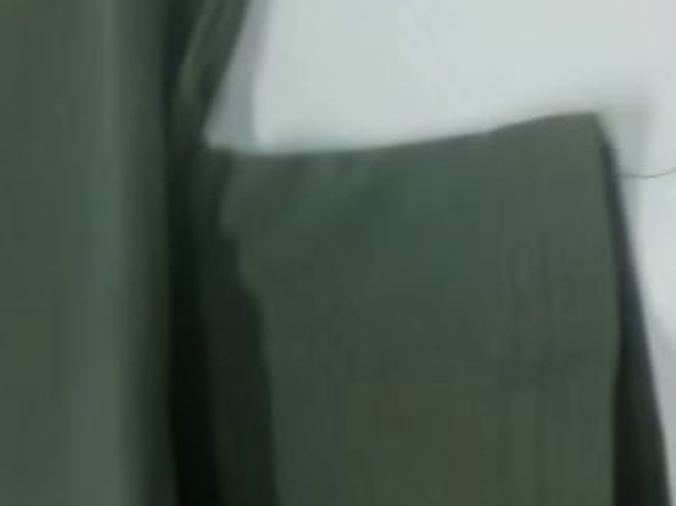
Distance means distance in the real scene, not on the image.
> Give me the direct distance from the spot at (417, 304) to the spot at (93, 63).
It's about 108 mm.
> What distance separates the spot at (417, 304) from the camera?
Close to 254 mm.
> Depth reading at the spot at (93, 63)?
Around 308 mm.
